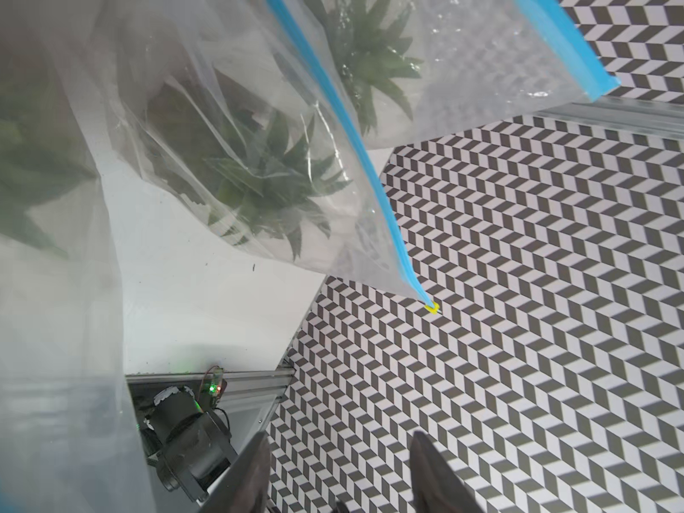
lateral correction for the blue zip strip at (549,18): 121 mm to the right
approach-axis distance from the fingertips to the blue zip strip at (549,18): 126 mm
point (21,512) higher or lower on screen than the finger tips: lower
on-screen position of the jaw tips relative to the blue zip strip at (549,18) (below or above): below
